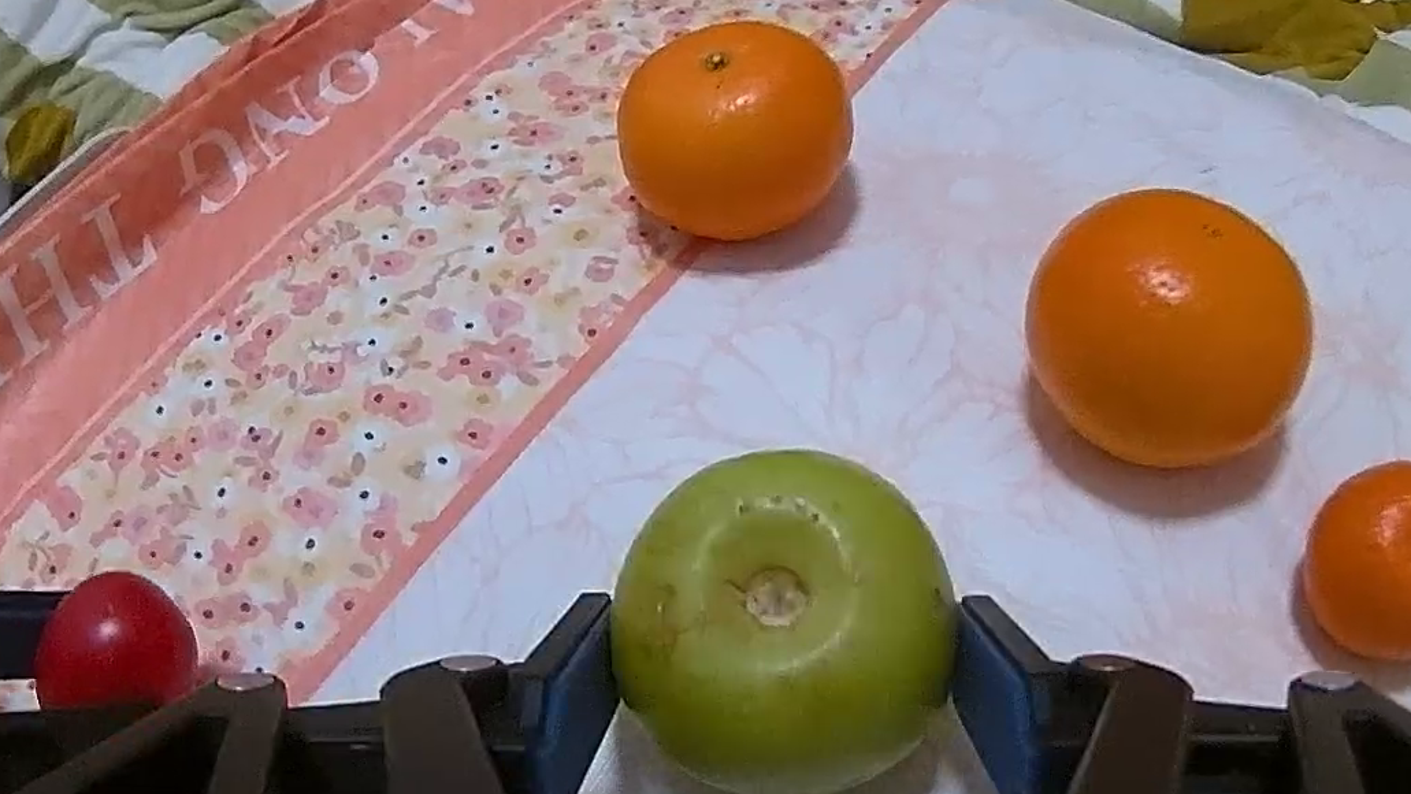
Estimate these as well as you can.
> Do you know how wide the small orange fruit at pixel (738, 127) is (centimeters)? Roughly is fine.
6 centimetres.
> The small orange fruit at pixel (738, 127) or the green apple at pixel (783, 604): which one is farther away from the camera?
The small orange fruit.
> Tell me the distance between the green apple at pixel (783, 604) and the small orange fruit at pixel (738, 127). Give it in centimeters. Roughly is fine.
13 centimetres.
